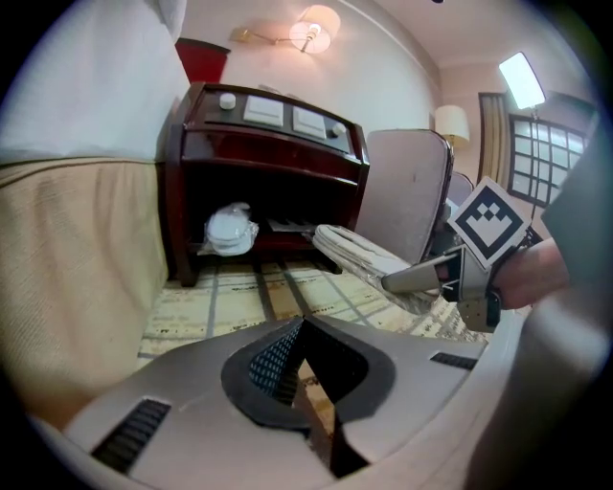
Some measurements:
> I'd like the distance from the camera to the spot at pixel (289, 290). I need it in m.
0.379 m
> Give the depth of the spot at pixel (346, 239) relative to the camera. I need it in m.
0.291 m
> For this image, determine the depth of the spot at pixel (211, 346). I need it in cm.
6.1 cm
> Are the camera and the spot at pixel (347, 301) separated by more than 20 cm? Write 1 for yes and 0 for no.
1
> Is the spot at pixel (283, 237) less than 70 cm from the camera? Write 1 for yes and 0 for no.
1
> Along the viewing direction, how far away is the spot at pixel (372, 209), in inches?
29.8 in
